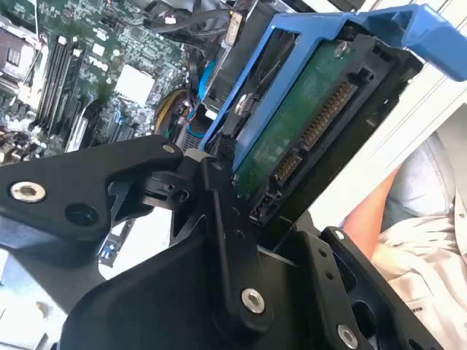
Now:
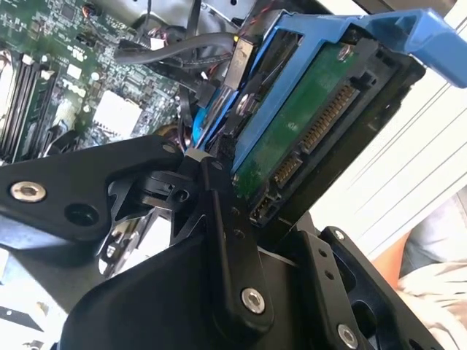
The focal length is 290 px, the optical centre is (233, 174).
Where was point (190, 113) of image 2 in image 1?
[198, 75]
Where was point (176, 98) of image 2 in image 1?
[183, 68]
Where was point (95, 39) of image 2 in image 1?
[115, 22]
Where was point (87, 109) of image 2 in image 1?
[109, 81]
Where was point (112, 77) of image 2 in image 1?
[129, 53]
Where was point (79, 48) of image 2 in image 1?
[103, 30]
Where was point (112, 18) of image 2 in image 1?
[129, 4]
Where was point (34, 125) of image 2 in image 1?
[66, 95]
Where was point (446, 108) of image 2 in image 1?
hidden
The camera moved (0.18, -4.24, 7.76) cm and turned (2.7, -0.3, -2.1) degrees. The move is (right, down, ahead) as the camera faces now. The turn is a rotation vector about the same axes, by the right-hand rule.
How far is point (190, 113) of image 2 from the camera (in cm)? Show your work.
Same point in image 1: (198, 75)
Lens distortion: small
Corrected for the turn = (198, 75) rotated by (-2.7, 0.3, 2.1) degrees = (203, 89)
Parallax in y = 89 - 113 = -24 px
Pixels from centre = 89 - 174 = -85 px
Depth = (focal length · move down - pixels from centre · move ahead) / parallax = (290 · (-4.24) - (-85) · 7.76) / (-24) = (-1229.6 - (-659.6)) / (-24) = -570 / (-24) = 23.8 cm
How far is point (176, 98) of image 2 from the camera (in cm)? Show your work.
Same point in image 1: (183, 68)
Lens distortion: small
Corrected for the turn = (183, 68) rotated by (-2.7, 0.3, 2.1) degrees = (189, 82)
Parallax in y = 82 - 98 = -16 px
Pixels from centre = 82 - 174 = -92 px
Depth = (focal length · move down - pixels from centre · move ahead) / parallax = (290 · (-4.24) - (-92) · 7.76) / (-16) = (-1229.6 - (-713.92)) / (-16) = -515.68 / (-16) = 32.2 cm
